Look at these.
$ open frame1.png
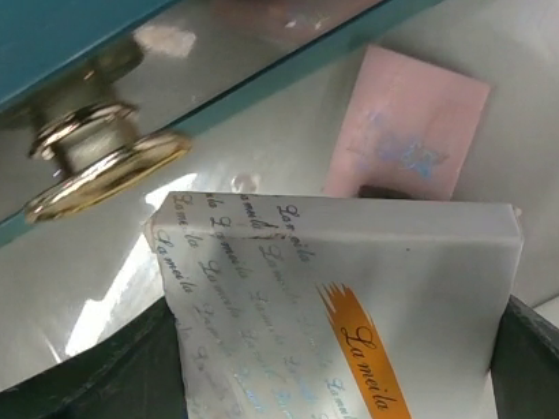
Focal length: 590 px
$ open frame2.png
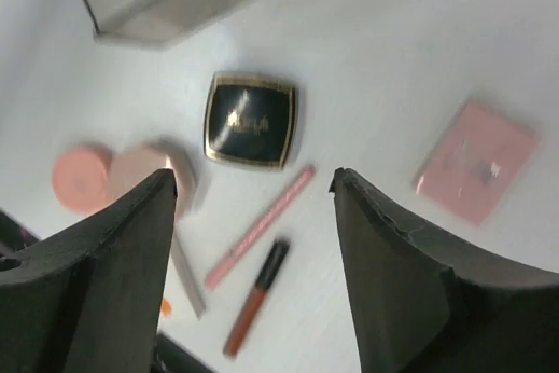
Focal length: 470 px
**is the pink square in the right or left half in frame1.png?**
right

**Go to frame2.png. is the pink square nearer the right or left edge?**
right

